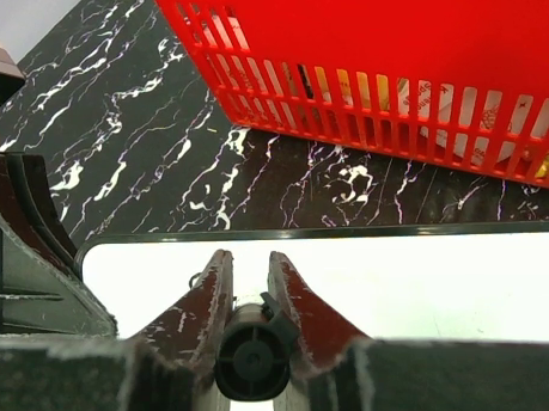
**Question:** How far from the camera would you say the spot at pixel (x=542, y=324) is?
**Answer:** Looks like 21.1 centimeters.

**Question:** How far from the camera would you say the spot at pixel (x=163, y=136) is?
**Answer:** Looks like 50.5 centimeters.

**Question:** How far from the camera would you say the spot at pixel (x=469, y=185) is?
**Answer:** Looks like 39.4 centimeters.

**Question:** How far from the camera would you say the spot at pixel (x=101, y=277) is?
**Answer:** Looks like 25.9 centimeters.

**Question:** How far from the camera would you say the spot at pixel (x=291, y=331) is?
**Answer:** Looks like 8.4 centimeters.

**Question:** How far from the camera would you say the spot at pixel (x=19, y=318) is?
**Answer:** Looks like 25.4 centimeters.

